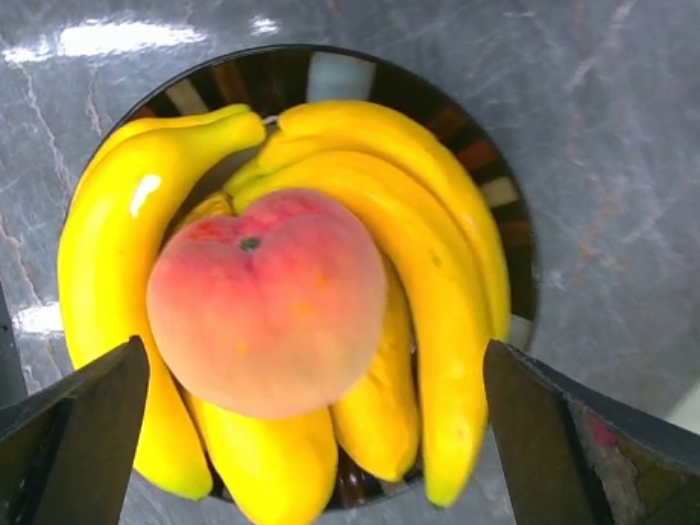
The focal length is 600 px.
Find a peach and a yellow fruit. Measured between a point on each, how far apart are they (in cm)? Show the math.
Peach: at (268, 296), depth ~ 17.5 cm
Yellow fruit: at (132, 193), depth ~ 20.9 cm
Gap across the image ~ 6.2 cm
Depth gap = 20.9 - 17.5 = 3.4 cm
Distance = sqrt(gap across the image**2 + depth gap**2) = sqrt(6.2**2 + 3.4**2) = 7.1 cm
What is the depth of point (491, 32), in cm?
27.4
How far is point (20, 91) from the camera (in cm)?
28.1
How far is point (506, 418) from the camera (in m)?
0.133
